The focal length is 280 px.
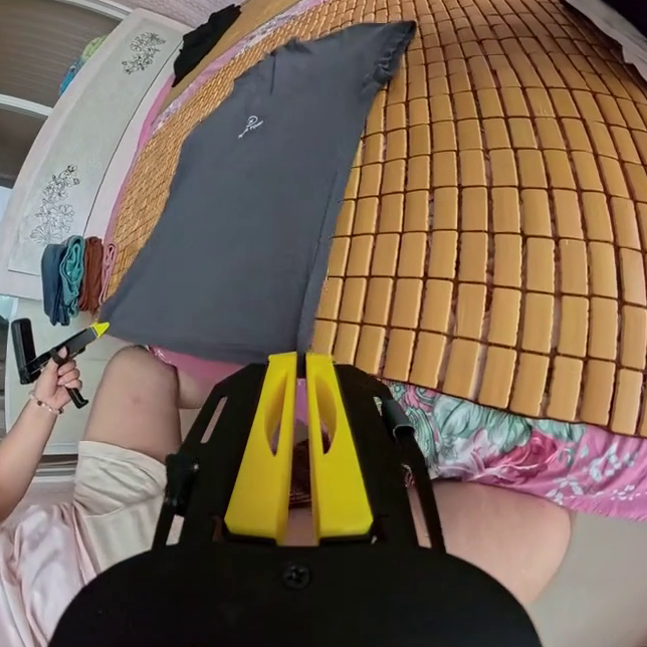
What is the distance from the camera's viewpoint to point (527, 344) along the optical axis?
157 millimetres

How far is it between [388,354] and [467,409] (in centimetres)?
7.1

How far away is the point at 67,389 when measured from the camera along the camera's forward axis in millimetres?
362

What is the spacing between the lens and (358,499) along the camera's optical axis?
0.060m

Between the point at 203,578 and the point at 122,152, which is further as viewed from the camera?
the point at 122,152

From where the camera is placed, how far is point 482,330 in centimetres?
17.8

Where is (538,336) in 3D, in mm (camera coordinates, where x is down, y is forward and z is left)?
(4, 154, -140)

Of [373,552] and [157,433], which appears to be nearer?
[373,552]

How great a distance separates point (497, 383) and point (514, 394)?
0.045 feet

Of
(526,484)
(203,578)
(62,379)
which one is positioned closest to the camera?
(203,578)

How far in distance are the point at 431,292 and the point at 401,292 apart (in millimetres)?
24

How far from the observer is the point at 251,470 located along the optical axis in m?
0.065

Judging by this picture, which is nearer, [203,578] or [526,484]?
[203,578]

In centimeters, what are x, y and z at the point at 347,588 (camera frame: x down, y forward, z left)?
(4.8, 3.7, -0.6)

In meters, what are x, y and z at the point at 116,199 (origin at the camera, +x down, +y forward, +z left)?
(-0.614, 1.036, 0.949)

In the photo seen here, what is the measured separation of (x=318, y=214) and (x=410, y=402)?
0.197 m

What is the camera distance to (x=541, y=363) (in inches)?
5.88

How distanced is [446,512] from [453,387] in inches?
3.56

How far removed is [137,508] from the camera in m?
0.284

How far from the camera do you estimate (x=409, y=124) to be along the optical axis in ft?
0.774

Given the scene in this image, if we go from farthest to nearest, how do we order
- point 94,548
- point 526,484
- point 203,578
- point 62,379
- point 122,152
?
point 122,152 > point 62,379 > point 94,548 > point 526,484 > point 203,578

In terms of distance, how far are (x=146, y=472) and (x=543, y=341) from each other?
0.509 metres

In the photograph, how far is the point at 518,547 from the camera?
0.122 m
